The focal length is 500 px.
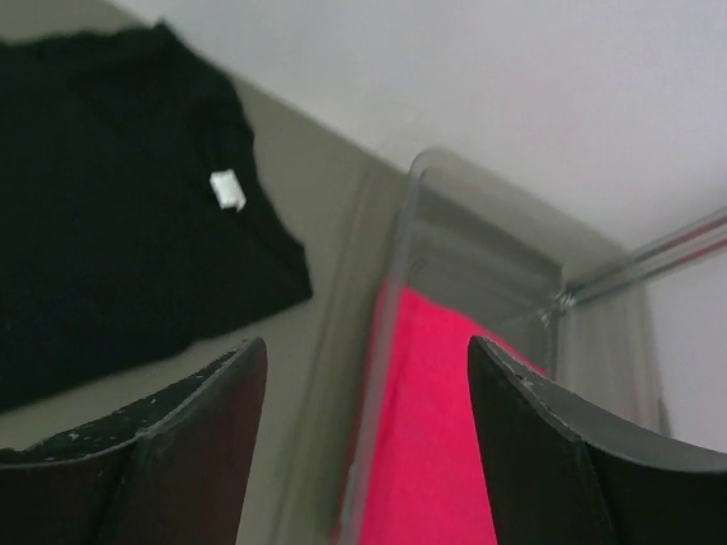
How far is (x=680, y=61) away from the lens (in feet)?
1.25

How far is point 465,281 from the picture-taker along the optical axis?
0.54 meters

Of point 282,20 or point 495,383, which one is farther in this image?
point 282,20

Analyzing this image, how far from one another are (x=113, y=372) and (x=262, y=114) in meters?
0.29

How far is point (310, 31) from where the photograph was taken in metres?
0.45

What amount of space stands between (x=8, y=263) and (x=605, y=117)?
491 millimetres

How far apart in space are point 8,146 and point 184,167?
12.6 centimetres

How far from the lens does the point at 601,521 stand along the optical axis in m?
0.06

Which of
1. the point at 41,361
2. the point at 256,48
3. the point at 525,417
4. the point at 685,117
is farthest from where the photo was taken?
the point at 256,48

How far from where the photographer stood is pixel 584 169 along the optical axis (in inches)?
19.49

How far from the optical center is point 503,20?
394 mm

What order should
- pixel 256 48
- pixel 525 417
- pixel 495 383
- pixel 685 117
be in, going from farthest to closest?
pixel 256 48, pixel 685 117, pixel 495 383, pixel 525 417

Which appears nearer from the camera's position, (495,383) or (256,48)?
(495,383)

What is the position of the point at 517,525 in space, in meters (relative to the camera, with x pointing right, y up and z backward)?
(0.031, -0.050, -0.097)

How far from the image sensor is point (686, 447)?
71 millimetres

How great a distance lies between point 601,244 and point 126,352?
0.50 m

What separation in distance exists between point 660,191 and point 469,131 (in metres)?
0.20

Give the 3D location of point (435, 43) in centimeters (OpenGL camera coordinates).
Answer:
(6.2, 19.7, -42.8)

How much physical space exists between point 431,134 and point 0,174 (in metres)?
0.37

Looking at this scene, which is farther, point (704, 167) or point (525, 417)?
point (704, 167)

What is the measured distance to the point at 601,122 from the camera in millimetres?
444

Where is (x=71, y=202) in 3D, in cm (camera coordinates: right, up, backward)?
(-22.3, 5.3, -38.4)

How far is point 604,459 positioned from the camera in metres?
0.06
